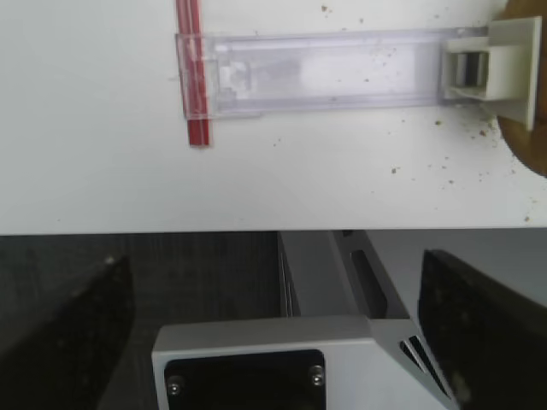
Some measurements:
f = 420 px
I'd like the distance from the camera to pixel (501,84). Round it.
I'd say 16 centimetres.
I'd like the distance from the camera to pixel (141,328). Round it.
I'd say 114 centimetres.
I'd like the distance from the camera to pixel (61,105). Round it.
I'd say 21 centimetres.
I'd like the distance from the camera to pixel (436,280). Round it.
I'd say 11 centimetres.
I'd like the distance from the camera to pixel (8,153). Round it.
I'd say 21 centimetres.
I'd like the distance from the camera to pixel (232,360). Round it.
I'd say 22 centimetres.
